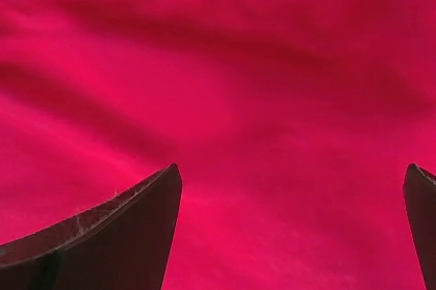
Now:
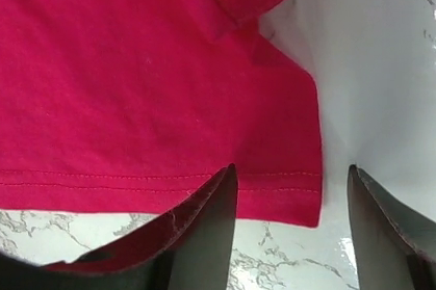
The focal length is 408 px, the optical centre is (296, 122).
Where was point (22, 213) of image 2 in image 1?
out of view
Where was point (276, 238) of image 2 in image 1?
out of view
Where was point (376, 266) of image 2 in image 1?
on the gripper
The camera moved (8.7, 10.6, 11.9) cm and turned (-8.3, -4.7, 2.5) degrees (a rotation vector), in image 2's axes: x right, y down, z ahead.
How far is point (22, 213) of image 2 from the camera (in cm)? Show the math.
Same point in image 1: out of view, so can't triangulate
Depth: about 18.9 cm
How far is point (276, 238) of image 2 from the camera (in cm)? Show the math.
Same point in image 1: out of view, so can't triangulate
Depth: about 17.1 cm
